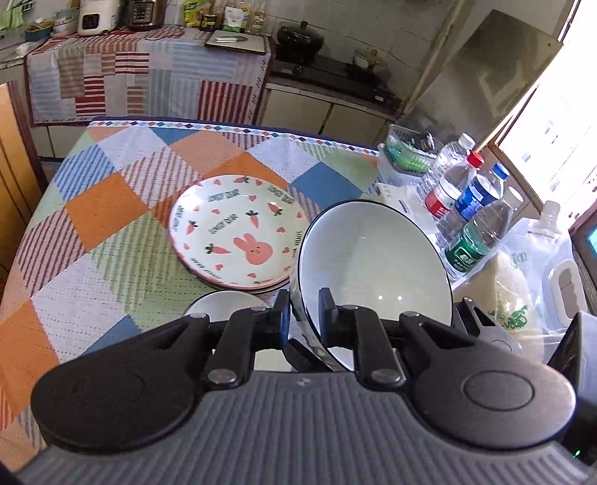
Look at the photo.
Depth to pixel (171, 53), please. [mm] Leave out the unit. 945
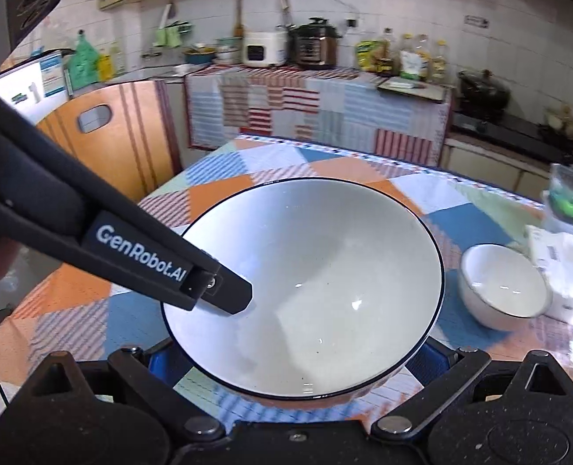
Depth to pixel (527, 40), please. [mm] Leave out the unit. 1046
